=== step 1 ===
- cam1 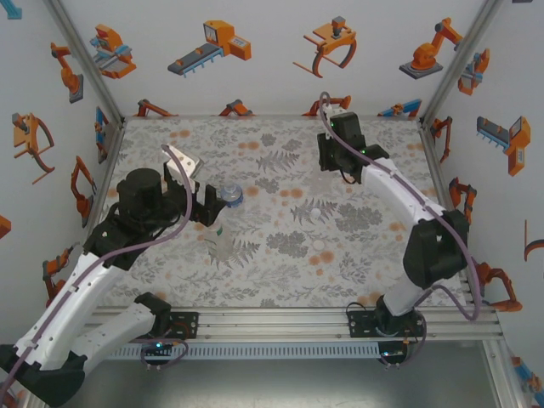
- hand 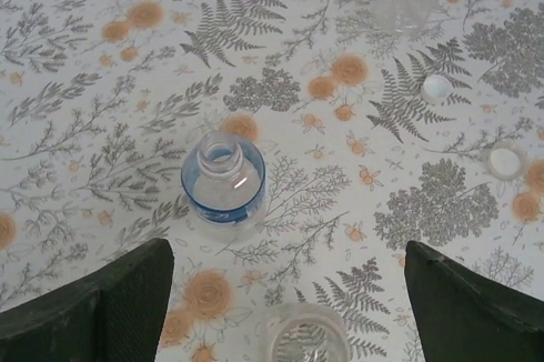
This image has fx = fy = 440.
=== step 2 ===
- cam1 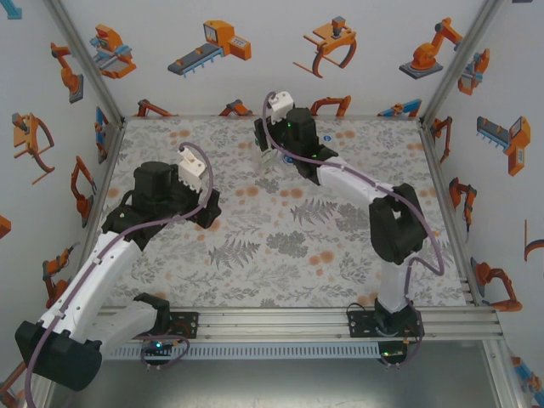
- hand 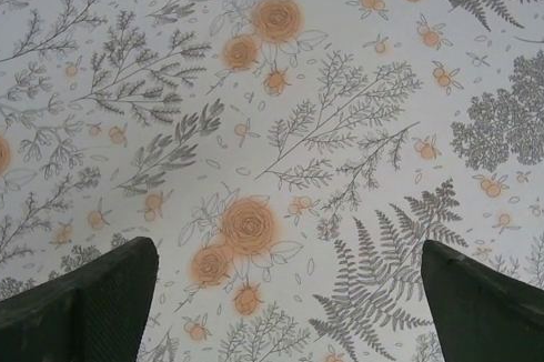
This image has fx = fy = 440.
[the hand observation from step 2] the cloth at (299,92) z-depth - 35.3 cm
